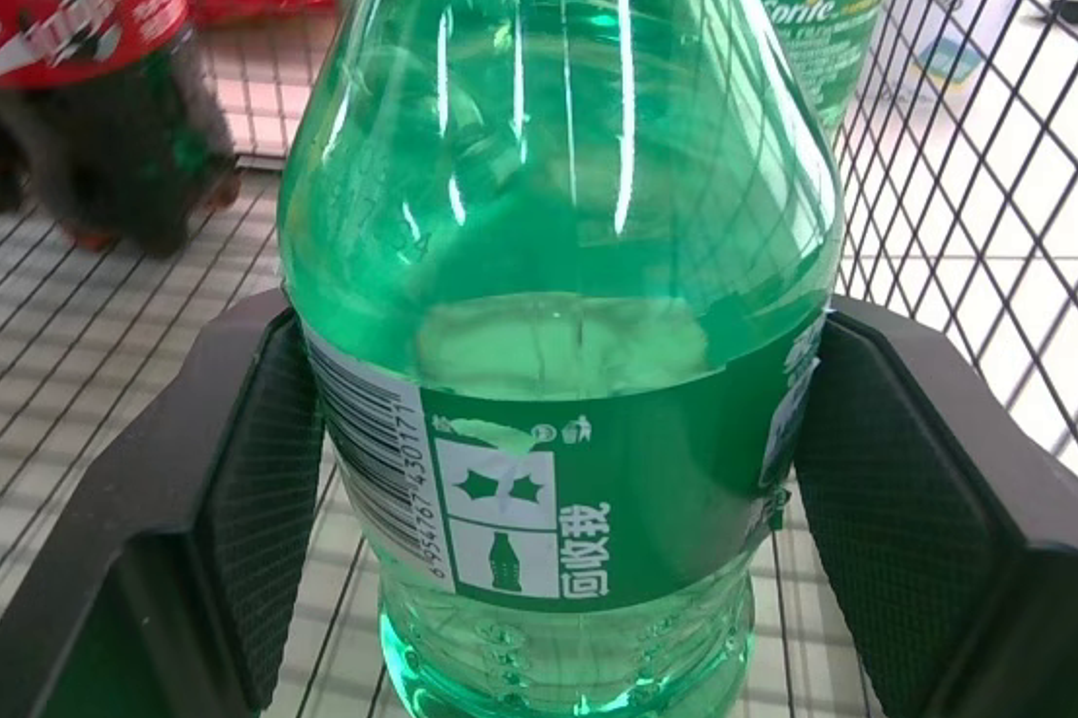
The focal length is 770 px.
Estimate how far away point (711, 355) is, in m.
0.065
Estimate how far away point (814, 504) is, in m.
0.085
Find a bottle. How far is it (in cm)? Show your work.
Location: (641, 370)
Opposite edges: (285, 264), (835, 264)
Size in pixels = 835 - 285 = 550 px
True size ~ 5.1 cm
Depth = focal length * true size / size in pixels = 770 * 5.1 / 550 = 7.1 cm
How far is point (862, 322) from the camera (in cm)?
7.9
